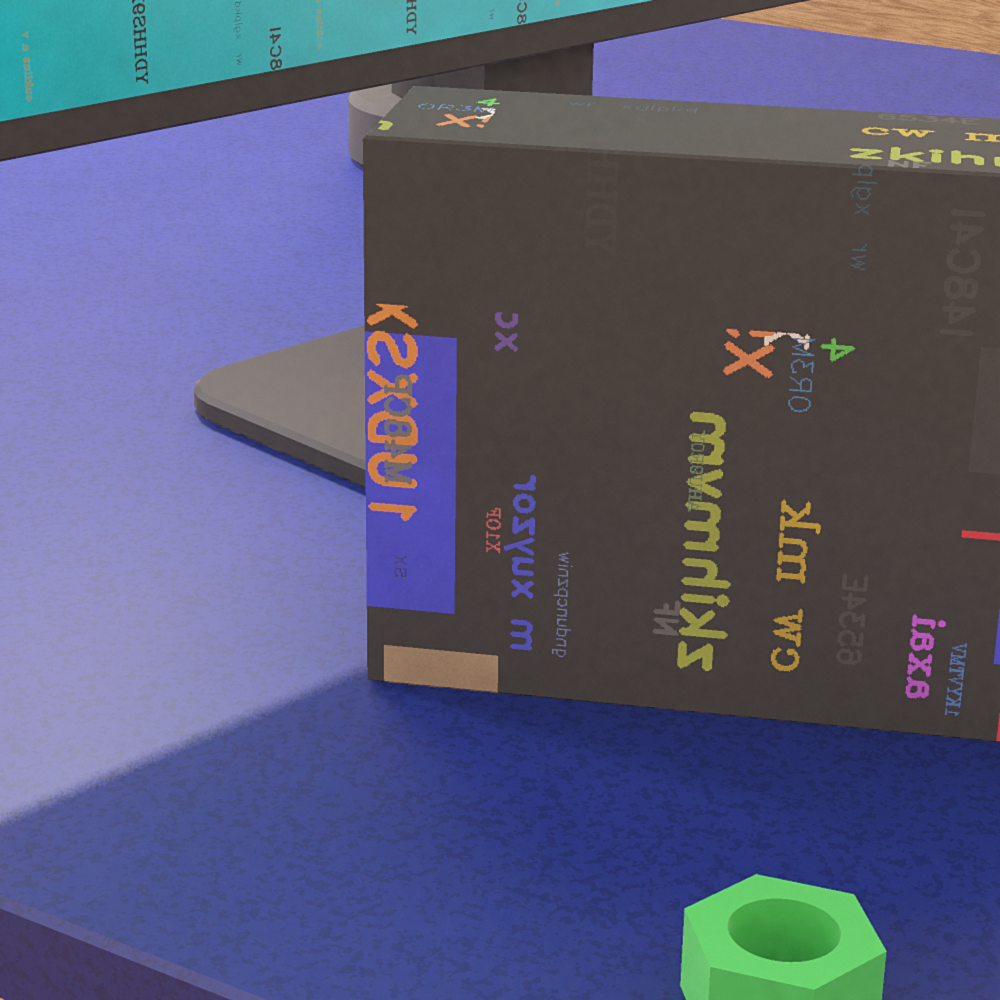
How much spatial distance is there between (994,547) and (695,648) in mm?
84

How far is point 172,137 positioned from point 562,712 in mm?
652

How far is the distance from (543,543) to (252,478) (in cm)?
18.8

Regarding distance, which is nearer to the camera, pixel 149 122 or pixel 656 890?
pixel 656 890

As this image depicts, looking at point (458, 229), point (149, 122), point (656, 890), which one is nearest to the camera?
point (656, 890)

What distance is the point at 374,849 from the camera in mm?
561

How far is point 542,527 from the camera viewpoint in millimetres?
614

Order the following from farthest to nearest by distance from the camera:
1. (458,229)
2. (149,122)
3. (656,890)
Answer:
1. (149,122)
2. (458,229)
3. (656,890)

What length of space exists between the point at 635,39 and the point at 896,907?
98.4 centimetres

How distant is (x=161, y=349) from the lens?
89.5 centimetres

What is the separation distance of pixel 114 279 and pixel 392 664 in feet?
1.276

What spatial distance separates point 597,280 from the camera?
23.01 inches

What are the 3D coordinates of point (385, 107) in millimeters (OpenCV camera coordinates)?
(-56, -191, 1121)

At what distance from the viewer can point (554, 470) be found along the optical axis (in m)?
0.607

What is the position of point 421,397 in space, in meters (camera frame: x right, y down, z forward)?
(-0.021, -0.027, 0.605)

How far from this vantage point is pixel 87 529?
735mm

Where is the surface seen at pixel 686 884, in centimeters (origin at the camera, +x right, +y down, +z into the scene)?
(4.4, 9.2, 54.8)

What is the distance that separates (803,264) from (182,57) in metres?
0.217

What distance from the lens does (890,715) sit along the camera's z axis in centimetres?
61.7

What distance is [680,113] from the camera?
1.994 feet

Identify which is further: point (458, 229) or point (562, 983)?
point (458, 229)

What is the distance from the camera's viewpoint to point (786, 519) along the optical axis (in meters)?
0.600
